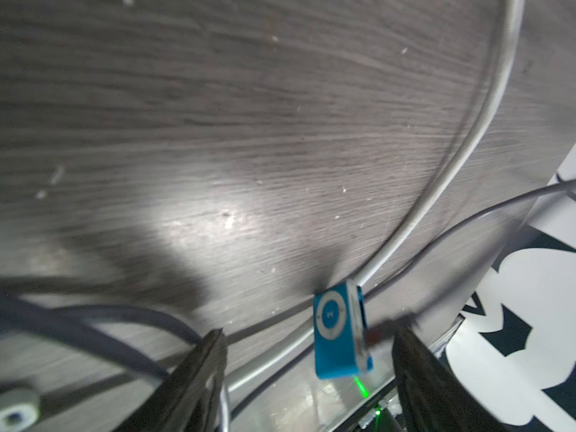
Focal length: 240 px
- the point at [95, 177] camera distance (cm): 6
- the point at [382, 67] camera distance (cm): 9
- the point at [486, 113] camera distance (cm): 13
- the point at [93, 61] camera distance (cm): 5
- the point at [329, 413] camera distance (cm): 32
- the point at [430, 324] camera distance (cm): 39
